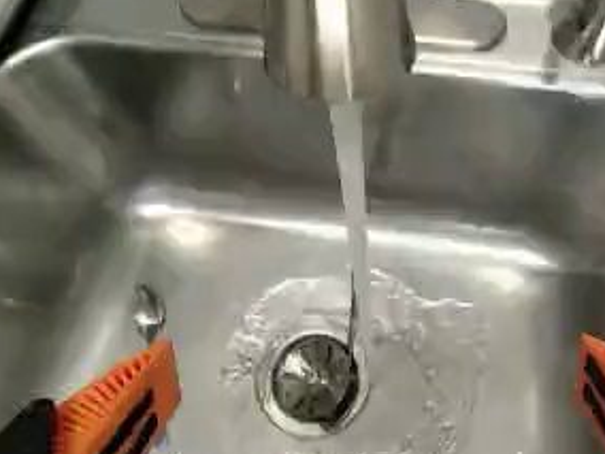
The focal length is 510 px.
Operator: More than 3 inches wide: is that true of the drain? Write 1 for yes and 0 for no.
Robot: 1
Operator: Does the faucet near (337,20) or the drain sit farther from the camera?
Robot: the drain
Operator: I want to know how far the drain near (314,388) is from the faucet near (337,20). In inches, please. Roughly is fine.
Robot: about 16 inches
